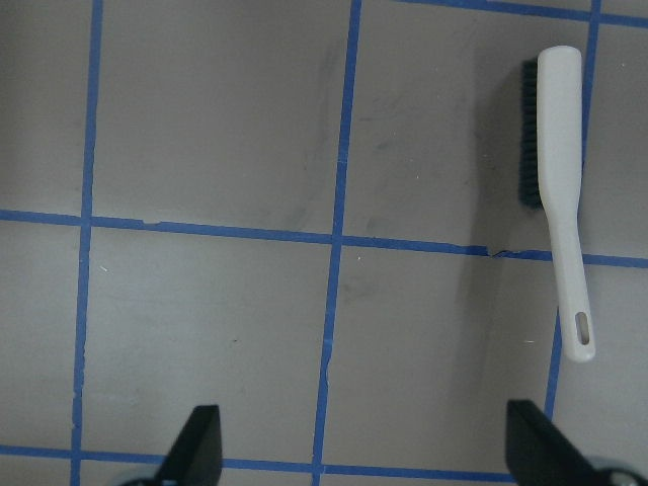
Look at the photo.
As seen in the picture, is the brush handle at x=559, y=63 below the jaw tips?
No.
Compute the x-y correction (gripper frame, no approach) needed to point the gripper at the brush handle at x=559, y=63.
It's 192 millimetres right and 192 millimetres up in the gripper's frame.
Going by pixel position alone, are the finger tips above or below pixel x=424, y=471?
The finger tips appear above pixel x=424, y=471 in the 2D image.
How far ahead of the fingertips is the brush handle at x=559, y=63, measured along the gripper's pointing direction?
Approx. 267 millimetres.
